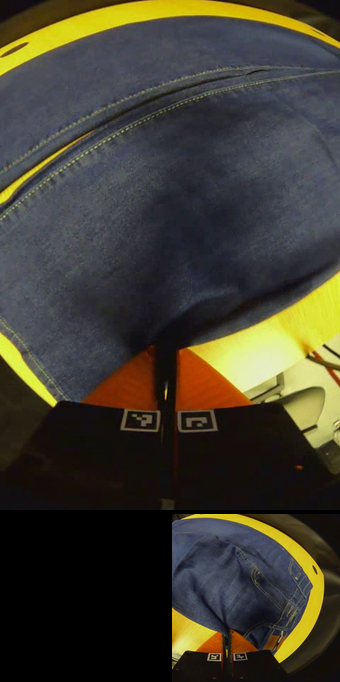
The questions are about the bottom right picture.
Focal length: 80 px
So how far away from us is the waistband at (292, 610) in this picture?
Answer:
17.7 cm
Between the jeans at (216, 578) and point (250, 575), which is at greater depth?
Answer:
point (250, 575)
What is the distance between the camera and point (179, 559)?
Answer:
8.8 cm
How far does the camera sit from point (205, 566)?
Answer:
11.6 cm
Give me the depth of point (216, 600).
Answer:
12.1 cm
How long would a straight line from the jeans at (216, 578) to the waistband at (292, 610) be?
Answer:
17.8 cm
